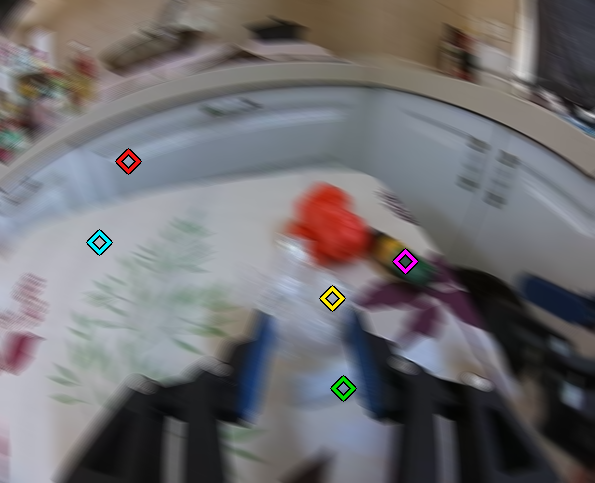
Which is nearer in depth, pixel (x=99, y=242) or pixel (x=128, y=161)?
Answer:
pixel (x=99, y=242)
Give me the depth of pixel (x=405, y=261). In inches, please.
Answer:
7.2 inches
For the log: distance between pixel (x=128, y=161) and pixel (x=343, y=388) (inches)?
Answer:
23.8 inches
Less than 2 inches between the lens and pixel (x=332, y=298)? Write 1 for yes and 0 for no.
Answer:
0
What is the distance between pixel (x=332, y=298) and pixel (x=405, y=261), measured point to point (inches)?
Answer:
3.6 inches
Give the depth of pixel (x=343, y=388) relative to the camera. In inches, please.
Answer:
5.0 inches
